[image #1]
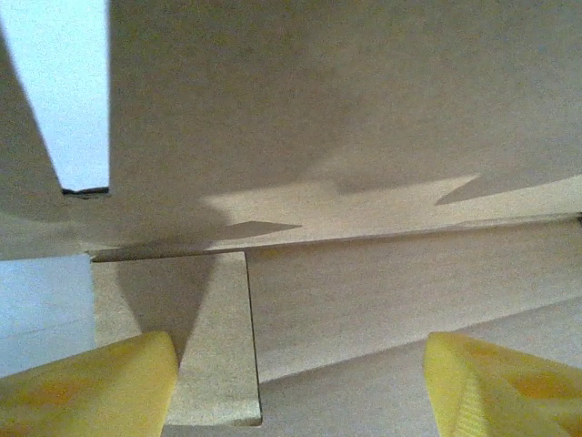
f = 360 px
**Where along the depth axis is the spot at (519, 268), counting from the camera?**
19.7 centimetres or so.

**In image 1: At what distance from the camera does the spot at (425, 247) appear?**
It's 16.4 centimetres away.

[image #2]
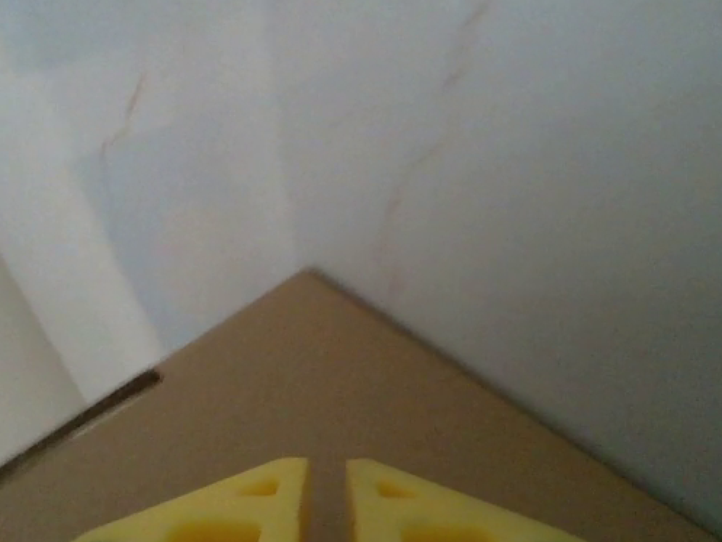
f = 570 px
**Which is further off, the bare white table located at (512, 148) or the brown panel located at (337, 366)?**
Looks like the brown panel.

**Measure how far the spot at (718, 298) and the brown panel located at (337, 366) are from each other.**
Around 7.1 centimetres.

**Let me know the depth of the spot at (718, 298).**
That's 8.7 centimetres.

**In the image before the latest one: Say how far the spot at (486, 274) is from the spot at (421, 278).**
Straight line: 4.7 centimetres.

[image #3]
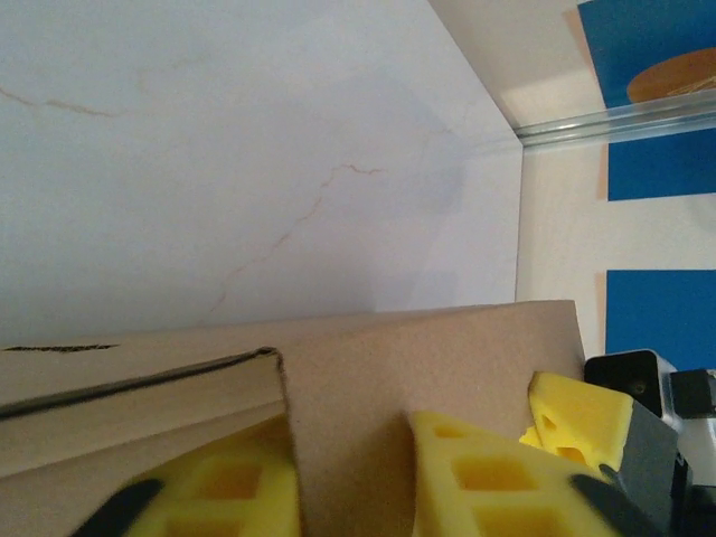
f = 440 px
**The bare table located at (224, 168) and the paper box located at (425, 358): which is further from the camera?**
The bare table is further away.

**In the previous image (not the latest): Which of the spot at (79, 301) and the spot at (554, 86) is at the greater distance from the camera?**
the spot at (79, 301)

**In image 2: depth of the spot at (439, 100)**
Estimated at 10.4 centimetres.

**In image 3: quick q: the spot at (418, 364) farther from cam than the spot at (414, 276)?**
no

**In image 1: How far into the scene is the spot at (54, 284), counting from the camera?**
9.6 centimetres, roughly.

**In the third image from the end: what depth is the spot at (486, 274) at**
It's about 18.3 centimetres away.

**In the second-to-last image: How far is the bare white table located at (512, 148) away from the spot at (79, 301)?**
37.4 centimetres

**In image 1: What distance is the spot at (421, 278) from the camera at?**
About 16.1 centimetres from the camera.

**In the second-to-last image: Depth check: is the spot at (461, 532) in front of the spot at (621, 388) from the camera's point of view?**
yes

